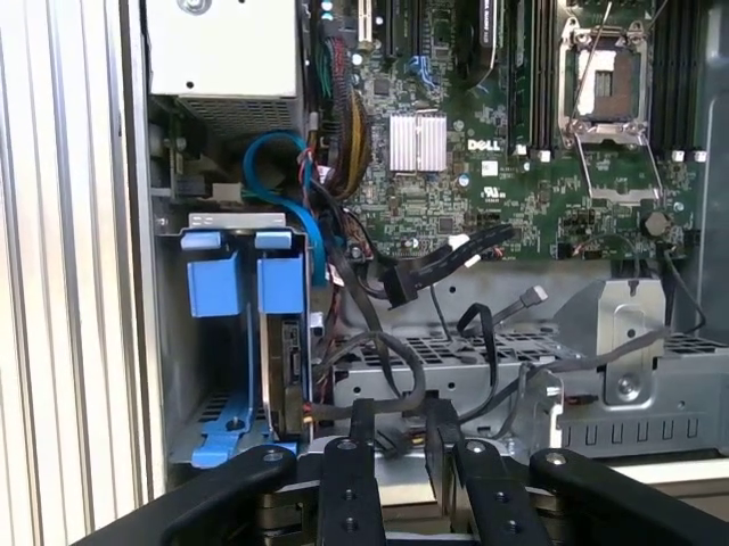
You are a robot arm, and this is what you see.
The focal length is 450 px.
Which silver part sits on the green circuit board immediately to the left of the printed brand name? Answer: A silver finned heatsink sits immediately to the left of the brand name.
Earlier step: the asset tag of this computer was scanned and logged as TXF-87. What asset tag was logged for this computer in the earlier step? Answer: TXF-87
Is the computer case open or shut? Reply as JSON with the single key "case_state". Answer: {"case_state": "open"}
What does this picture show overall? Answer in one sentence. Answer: Black gripper fingers reach into an open Dell computer with a green circuit board, loose cables and blue plastic drive-bay parts.
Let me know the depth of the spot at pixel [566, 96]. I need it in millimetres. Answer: 355
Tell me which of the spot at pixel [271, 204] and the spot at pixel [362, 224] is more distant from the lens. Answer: spot at pixel [362, 224]
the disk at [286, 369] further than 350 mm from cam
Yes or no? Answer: no
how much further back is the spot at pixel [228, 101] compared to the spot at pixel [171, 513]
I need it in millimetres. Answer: 115
